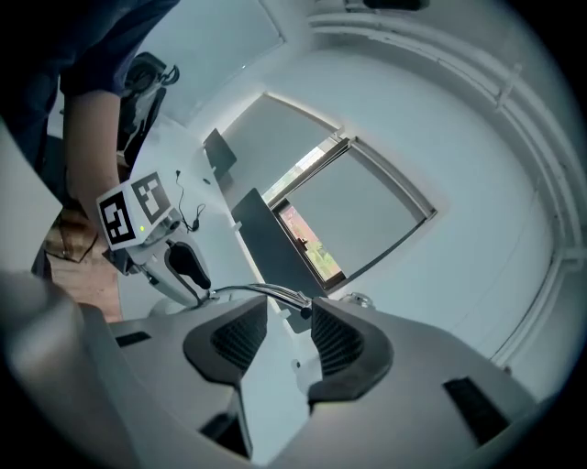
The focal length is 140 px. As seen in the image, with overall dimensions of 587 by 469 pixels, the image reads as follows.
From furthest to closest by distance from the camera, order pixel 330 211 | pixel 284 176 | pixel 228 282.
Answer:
1. pixel 284 176
2. pixel 330 211
3. pixel 228 282

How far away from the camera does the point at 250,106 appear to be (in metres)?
1.33

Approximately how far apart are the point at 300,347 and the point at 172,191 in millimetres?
994

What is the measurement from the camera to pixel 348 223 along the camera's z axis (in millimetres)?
835

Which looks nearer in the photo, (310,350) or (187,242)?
(187,242)

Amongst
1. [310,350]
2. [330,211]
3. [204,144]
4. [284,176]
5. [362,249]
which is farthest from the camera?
[204,144]

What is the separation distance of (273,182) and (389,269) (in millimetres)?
940

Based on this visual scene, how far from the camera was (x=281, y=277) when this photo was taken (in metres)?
0.65

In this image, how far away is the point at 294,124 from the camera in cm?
103.1

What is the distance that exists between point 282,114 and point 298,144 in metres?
0.49

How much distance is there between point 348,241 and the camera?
32.49 inches

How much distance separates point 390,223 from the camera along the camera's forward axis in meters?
0.74

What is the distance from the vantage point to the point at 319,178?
0.94m

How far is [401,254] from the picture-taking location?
558mm

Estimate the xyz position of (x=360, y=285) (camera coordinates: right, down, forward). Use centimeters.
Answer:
(32.6, 25.5, 59.8)

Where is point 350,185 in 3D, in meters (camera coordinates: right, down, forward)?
(0.384, -0.306, 0.848)

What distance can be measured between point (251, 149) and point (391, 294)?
4.941 feet

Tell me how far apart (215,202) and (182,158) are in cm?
45.1

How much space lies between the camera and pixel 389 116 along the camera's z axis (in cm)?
57.6

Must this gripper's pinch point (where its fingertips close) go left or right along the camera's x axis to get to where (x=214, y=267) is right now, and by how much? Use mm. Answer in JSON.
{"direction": "left", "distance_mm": 313}

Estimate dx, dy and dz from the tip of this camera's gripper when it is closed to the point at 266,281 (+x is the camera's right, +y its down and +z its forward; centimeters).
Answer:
(-12.7, 20.3, 57.5)

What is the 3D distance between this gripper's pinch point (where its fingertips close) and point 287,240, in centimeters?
55.9

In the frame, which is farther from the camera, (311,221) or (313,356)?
(311,221)

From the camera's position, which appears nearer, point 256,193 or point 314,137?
point 256,193

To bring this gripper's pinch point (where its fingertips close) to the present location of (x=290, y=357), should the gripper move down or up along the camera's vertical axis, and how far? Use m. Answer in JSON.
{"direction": "down", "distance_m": 0.490}

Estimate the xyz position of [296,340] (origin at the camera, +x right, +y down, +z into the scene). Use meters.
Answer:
(0.021, 0.539, 0.585)

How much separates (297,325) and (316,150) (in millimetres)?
1147
